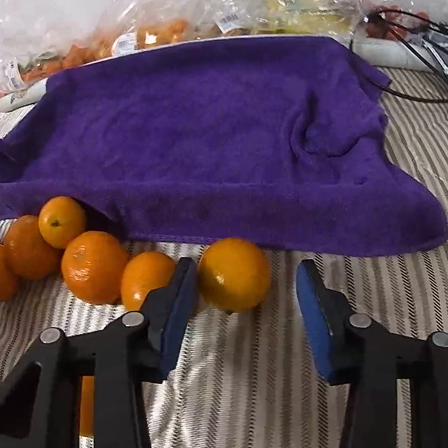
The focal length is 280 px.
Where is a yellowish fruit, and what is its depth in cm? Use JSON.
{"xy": [234, 280], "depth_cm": 11.7}
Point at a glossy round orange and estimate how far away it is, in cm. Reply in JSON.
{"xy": [93, 260], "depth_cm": 12.5}
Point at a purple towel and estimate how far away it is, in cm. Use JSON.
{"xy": [257, 139], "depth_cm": 20.1}
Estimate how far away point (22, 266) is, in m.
0.132
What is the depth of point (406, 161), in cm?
17.9
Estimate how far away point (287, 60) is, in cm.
25.9
